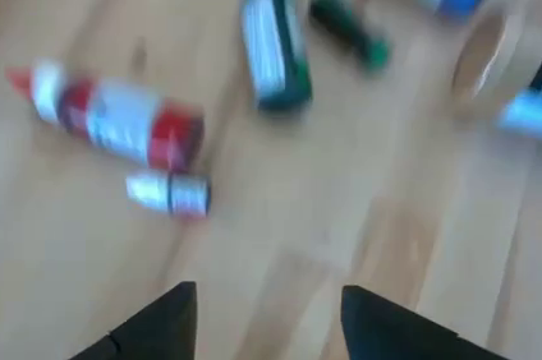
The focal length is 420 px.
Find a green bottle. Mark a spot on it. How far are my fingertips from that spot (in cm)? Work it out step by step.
Where the fingertips would meet: pixel (270, 300), depth ≈ 11.0 cm
Green bottle: pixel (274, 59), depth ≈ 23.3 cm
Forward = object depth − fingertip depth = 23.3 − 11.0 = 12.3 cm
Right of the fingertips ≈ 1.3 cm
Down from the fingertips ≈ -11.4 cm
Total distance = √(forward² + right² + down²) = √(12.3² + 1.3² + (-11.4)²) = 16.8 cm
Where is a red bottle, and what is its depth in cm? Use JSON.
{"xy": [114, 116], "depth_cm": 22.5}
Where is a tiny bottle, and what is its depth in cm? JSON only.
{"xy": [169, 190], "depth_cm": 23.2}
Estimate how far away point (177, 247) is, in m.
0.243
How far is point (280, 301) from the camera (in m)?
0.237
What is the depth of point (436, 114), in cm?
26.3
